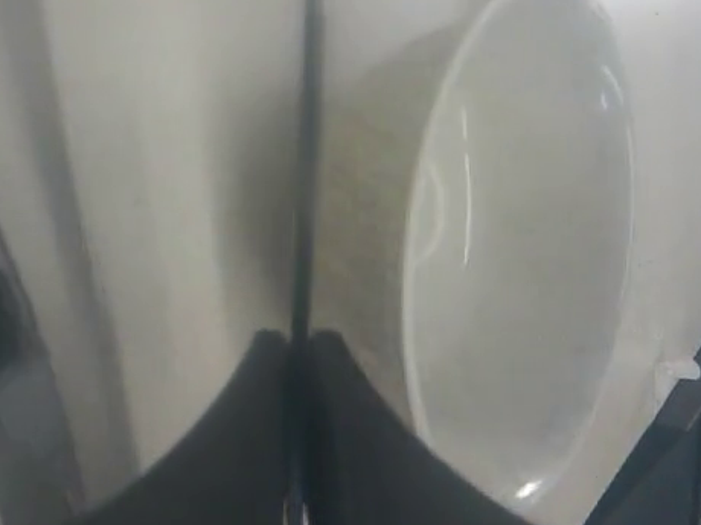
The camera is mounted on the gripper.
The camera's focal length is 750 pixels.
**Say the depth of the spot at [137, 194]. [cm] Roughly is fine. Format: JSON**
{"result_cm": 15}

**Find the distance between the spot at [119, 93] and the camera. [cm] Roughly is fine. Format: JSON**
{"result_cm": 15}

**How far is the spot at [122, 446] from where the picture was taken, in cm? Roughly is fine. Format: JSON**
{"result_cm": 16}

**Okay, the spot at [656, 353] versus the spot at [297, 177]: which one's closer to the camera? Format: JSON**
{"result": "spot at [297, 177]"}

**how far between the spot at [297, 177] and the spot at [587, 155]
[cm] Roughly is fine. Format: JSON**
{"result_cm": 9}

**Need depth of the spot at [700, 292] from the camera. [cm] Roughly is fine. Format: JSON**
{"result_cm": 56}

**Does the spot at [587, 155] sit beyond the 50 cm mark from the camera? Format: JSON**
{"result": false}

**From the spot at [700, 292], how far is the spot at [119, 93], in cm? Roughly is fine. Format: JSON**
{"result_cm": 51}

